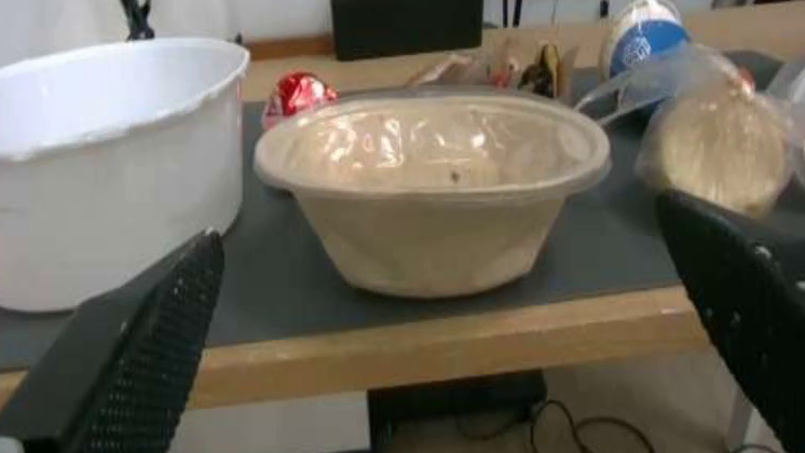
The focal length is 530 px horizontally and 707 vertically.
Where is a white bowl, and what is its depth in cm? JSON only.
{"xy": [431, 193], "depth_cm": 25.2}
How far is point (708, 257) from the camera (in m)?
0.099
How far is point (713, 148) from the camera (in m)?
0.328
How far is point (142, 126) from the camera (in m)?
0.297
